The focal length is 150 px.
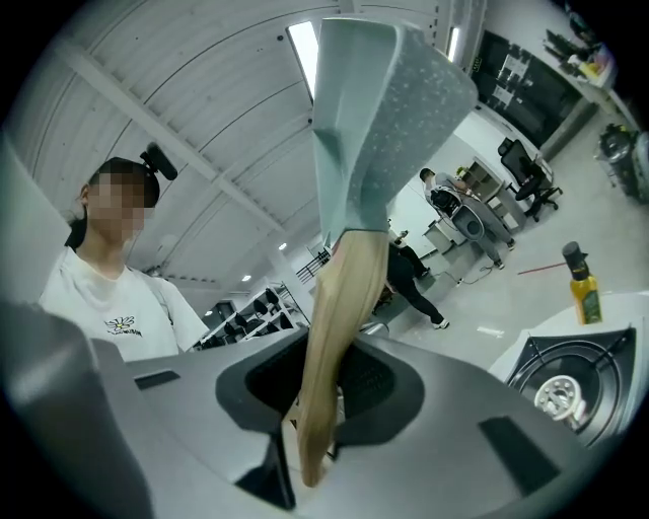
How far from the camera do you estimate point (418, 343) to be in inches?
66.36

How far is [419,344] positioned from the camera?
164.5 centimetres

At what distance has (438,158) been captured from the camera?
2.27 metres

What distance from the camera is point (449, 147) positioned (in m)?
1.91

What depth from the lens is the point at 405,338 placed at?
2.06 meters

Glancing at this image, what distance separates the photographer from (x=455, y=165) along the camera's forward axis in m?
2.04

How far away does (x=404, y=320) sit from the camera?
2.29 meters

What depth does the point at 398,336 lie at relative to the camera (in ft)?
7.38
